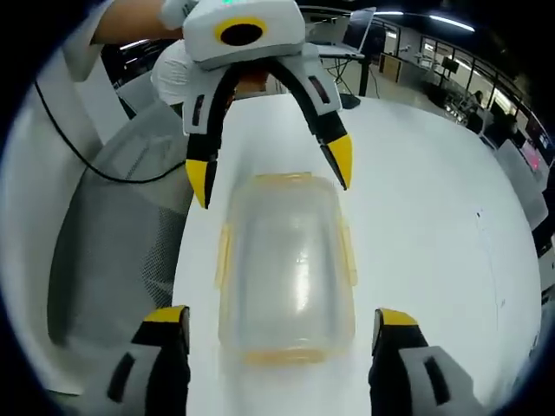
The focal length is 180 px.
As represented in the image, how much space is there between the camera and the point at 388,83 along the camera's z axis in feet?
7.80

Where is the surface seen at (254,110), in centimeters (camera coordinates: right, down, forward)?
(-6.7, -30.6, 43.7)

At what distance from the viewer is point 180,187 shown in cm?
30.9

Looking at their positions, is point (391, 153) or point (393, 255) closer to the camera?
point (393, 255)

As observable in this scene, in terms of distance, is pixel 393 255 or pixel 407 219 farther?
pixel 407 219

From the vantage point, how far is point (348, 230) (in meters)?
0.23

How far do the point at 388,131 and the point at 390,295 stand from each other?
0.38 metres

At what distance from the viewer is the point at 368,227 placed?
233mm

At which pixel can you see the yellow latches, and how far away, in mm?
(347, 251), 218 mm

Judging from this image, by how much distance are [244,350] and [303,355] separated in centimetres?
6.7

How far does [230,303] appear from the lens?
0.20 m

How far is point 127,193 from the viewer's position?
21.3cm

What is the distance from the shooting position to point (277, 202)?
0.866 feet

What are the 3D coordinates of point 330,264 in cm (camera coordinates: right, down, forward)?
(6.3, 5.3, 21.1)

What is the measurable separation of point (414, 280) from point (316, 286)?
5.47 inches

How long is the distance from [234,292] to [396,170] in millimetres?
340

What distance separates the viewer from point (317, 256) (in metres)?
0.22

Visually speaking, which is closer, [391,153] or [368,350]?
[368,350]
